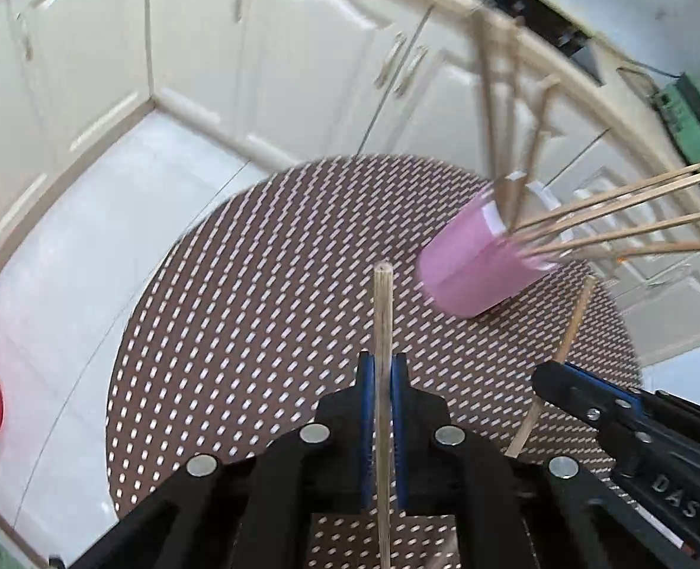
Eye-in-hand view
**Which one is farther, camera-wise: the pink cup at (x=472, y=269) or the wooden chopstick at (x=382, y=322)? Reply in plain English.**
Measured from the camera, the farther of the pink cup at (x=472, y=269) and the wooden chopstick at (x=382, y=322) is the pink cup.

**Tell me whether the point at (x=533, y=82) is closer to the camera than the point at (x=119, y=369). Return a boolean.**
False

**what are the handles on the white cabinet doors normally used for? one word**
opening

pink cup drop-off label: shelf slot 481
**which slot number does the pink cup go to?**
slot 481

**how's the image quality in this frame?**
It's brightly lit but somewhat soft, with some blur around the pink container and its sticks.

**Between the round brown polka-dot table at (x=238, y=334) and the point at (x=413, y=87), what's closest to the camera? Reply in plain English.**
For the round brown polka-dot table at (x=238, y=334) versus the point at (x=413, y=87), closer to the camera is the round brown polka-dot table at (x=238, y=334).

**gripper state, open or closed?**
closed on a thin stick

**Do you think the point at (x=179, y=166) or the point at (x=208, y=277) is closer to the camera? Reply in plain English.**
Comparing how far the point at (x=179, y=166) and the point at (x=208, y=277) are from the camera, the nearer is the point at (x=208, y=277).

